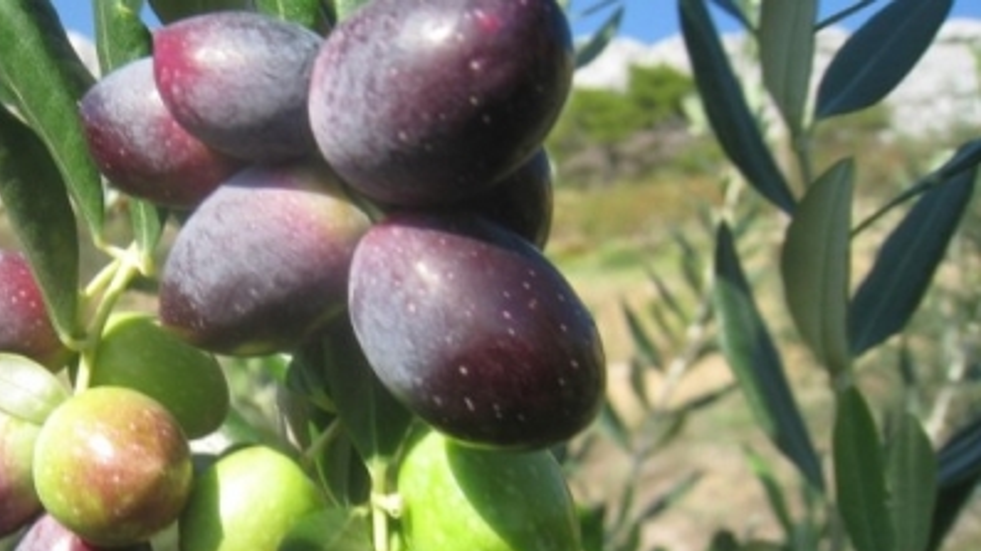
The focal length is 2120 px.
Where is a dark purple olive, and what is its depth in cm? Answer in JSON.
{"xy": [475, 332], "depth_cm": 18.9}
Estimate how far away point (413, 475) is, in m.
0.215
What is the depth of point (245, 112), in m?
0.200
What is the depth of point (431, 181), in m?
0.190
